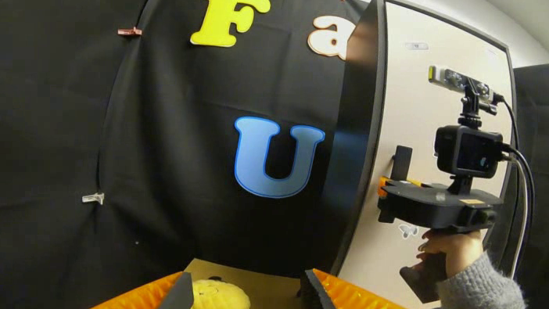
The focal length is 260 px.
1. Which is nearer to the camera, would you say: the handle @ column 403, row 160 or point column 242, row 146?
The handle @ column 403, row 160
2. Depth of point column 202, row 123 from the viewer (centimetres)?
~86.5 cm
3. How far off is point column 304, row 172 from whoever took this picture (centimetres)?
~88.4 cm
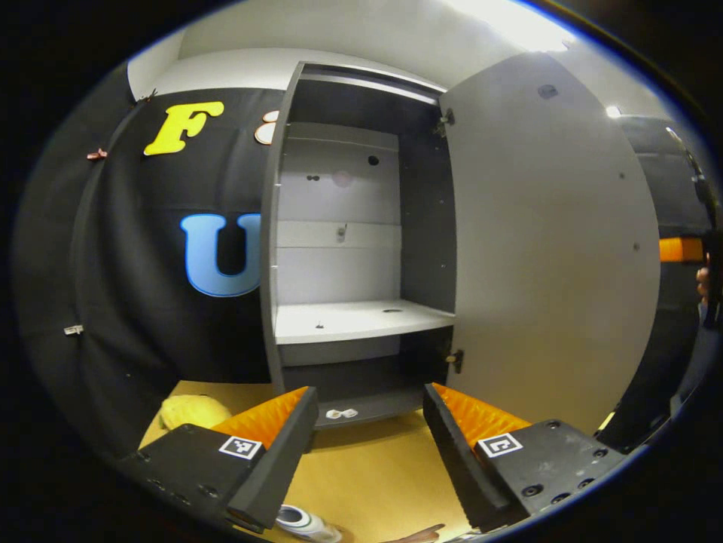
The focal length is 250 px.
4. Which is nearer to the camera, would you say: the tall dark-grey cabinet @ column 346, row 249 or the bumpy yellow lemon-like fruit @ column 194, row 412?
The bumpy yellow lemon-like fruit
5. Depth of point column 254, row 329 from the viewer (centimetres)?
~73.2 cm
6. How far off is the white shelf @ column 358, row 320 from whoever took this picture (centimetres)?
~44.5 cm
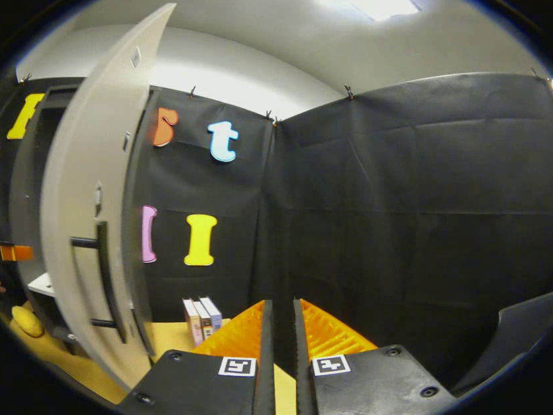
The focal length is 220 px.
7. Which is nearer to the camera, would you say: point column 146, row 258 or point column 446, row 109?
Point column 446, row 109
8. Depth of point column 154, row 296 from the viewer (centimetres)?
~89.2 cm
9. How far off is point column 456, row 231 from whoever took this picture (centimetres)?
~54.0 cm
